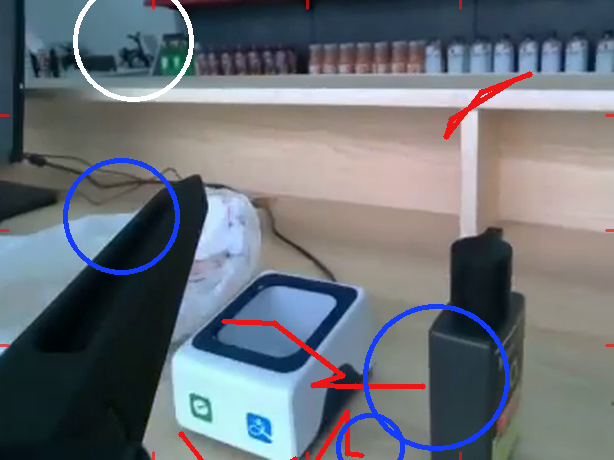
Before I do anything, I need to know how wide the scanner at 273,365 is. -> 12.8 cm
